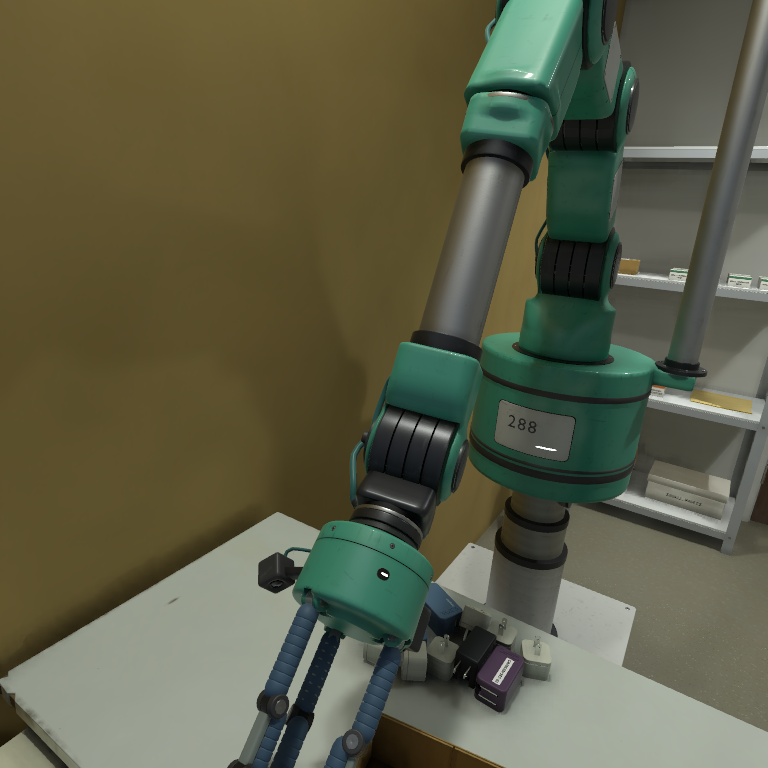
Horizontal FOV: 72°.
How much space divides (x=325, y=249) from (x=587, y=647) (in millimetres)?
1090

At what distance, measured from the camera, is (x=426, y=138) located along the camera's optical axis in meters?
1.18

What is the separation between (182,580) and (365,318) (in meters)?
0.61

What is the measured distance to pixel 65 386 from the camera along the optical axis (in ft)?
2.01

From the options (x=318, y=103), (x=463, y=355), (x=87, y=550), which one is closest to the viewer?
(x=463, y=355)

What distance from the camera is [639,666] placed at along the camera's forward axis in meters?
1.63

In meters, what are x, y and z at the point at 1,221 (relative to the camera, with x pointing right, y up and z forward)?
(-0.376, 0.160, 0.521)

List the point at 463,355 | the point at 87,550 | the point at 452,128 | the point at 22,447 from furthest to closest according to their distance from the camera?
1. the point at 452,128
2. the point at 87,550
3. the point at 22,447
4. the point at 463,355

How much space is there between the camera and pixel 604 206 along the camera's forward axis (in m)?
0.87

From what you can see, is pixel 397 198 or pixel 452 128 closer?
pixel 397 198

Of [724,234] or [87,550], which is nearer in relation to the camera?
[87,550]

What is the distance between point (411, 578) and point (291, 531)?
0.54 meters

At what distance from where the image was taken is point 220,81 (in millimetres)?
705

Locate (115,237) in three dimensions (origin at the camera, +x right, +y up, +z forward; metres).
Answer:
(-0.318, 0.174, 0.629)

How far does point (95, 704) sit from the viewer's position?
564mm

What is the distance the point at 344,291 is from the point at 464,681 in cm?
69.7

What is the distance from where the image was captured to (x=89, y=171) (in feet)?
1.93

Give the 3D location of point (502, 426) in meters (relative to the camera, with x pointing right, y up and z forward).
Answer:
(0.230, -0.082, 1.029)

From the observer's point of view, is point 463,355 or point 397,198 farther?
point 397,198

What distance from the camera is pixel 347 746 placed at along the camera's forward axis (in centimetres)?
34.9

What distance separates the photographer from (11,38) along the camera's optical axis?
1.634 ft

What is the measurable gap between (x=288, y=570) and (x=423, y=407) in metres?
0.18

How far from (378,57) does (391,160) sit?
0.594 ft
